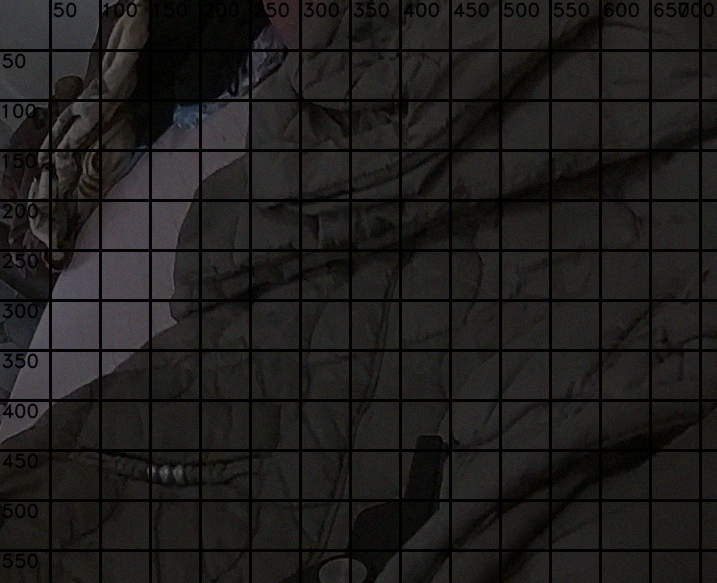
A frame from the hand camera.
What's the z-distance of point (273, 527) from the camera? Somewhere near 30.4 cm.
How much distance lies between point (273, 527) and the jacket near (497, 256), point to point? I'd say 19.0 cm.
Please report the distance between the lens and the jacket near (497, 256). It's roughly 33.3 cm from the lens.
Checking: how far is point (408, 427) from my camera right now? It's about 29.2 cm away.
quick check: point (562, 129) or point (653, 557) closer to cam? Going with point (653, 557).
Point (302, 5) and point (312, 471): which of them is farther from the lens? point (302, 5)
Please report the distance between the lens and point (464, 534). It's roughly 7.4 cm from the lens.
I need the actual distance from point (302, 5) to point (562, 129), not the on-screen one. Roughly 52.9 cm in a straight line.
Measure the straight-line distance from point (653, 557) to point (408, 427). roughly 23.4 cm
